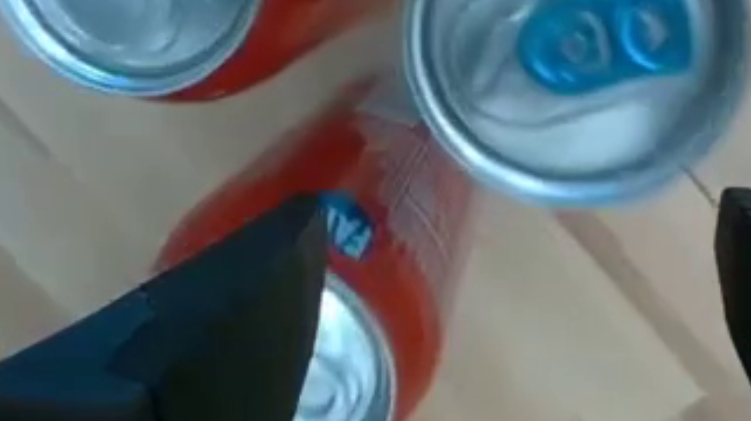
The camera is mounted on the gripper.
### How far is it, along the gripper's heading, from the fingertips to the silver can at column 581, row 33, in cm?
1.5 cm

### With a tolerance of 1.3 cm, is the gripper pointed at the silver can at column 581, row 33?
No

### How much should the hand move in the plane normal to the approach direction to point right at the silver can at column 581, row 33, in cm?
Right: 0.7 cm, then up: 2.6 cm

